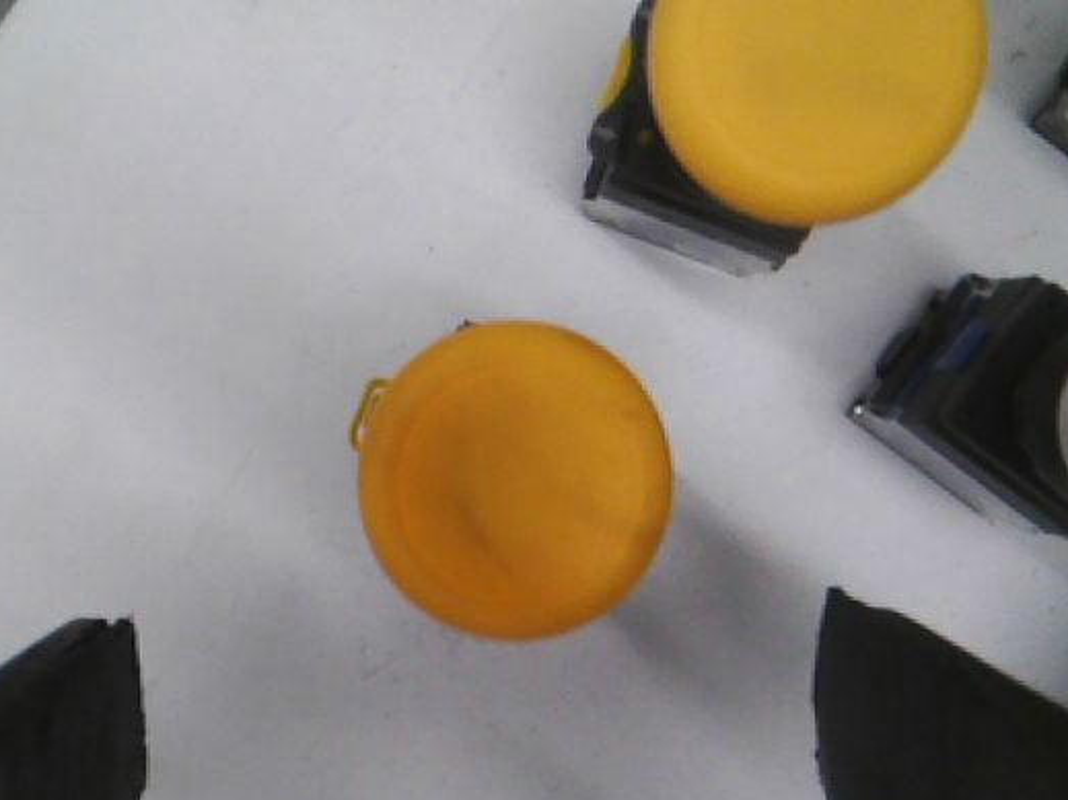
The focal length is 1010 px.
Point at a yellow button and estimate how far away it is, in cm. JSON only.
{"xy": [515, 478], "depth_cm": 11.9}
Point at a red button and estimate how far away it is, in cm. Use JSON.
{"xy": [1029, 412], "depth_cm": 14.1}
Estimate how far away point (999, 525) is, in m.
0.19
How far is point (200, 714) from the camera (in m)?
0.20
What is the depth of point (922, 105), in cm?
11.6
